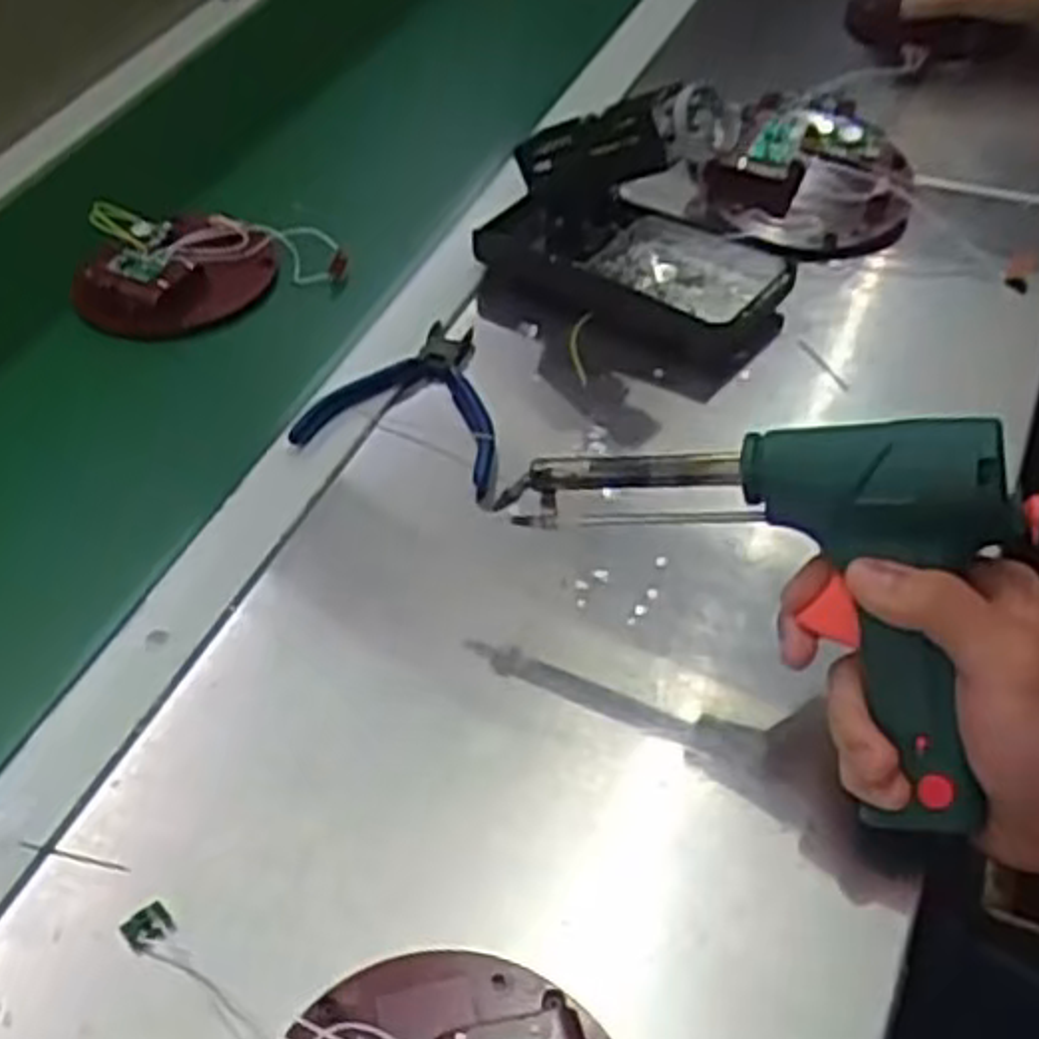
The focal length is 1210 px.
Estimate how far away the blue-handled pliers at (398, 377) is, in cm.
62.0
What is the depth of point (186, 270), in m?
0.70
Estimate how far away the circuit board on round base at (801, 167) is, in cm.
68.1
